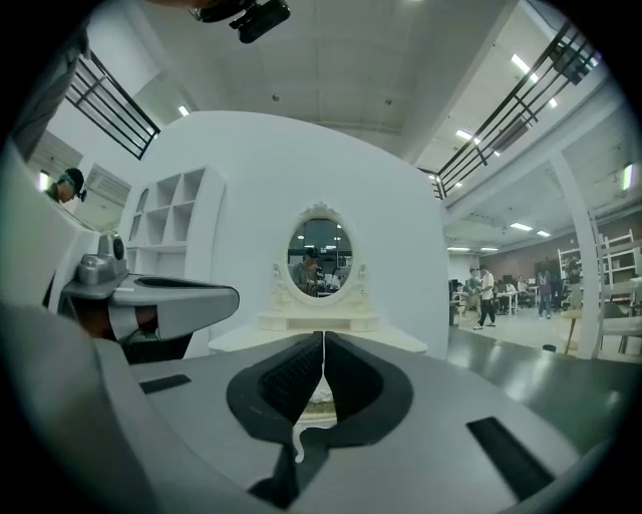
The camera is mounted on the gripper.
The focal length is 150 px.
### Please compute the straight-line distance between the surface at column 207, row 221 and the surface at column 234, row 130. Measure in cm. Roughly is fine.
114 centimetres

### I need to know if the surface at column 207, row 221 is closer than 200 centimetres to the camera. Return a boolean.
true

### Give me the depth of the surface at column 442, row 258. Measure in cm. Roughly is fine.
105 centimetres

### What's nearer the camera in this picture, the surface at column 249, row 320 or the surface at column 282, row 203?
the surface at column 249, row 320

